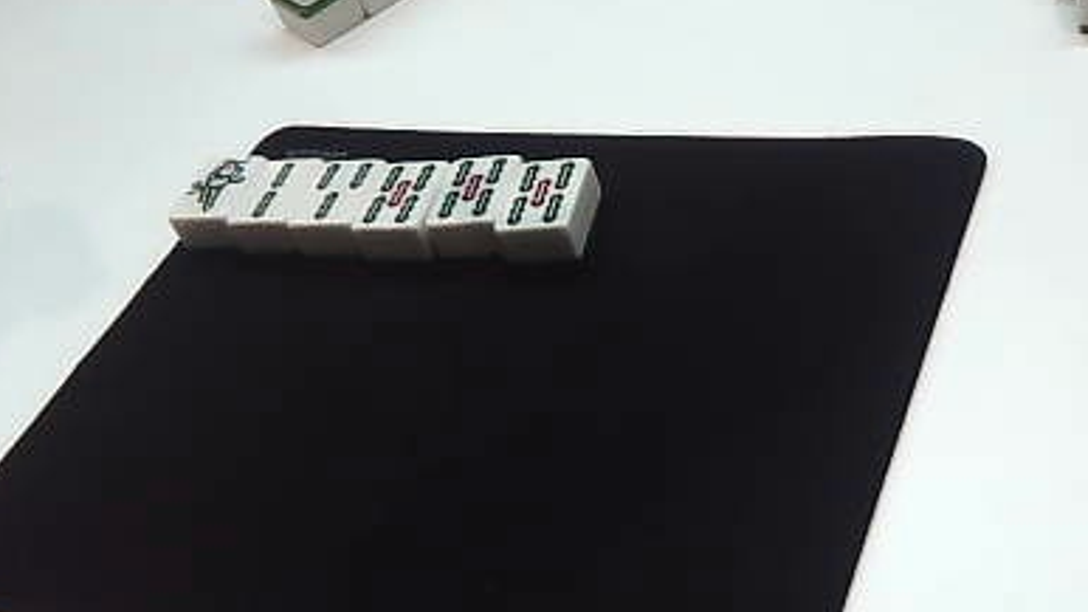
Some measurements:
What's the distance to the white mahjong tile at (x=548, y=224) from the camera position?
The distance from the camera to the white mahjong tile at (x=548, y=224) is 51 cm.
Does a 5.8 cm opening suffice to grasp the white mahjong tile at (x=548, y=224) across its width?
Yes.
